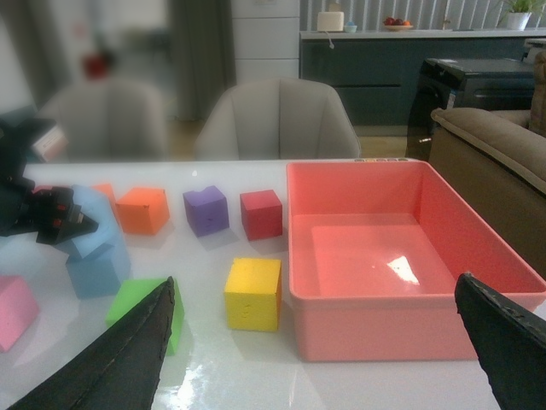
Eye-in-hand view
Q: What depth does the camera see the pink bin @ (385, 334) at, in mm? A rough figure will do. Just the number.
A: 339
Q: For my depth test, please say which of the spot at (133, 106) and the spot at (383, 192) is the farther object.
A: spot at (133, 106)
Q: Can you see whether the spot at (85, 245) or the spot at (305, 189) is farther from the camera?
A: spot at (305, 189)
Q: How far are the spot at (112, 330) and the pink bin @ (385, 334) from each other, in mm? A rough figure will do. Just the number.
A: 316
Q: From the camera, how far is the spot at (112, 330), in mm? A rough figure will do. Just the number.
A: 77
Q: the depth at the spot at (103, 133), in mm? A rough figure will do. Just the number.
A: 1110
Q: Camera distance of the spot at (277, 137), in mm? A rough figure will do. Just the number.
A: 1057
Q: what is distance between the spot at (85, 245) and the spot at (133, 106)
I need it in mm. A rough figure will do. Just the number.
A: 775
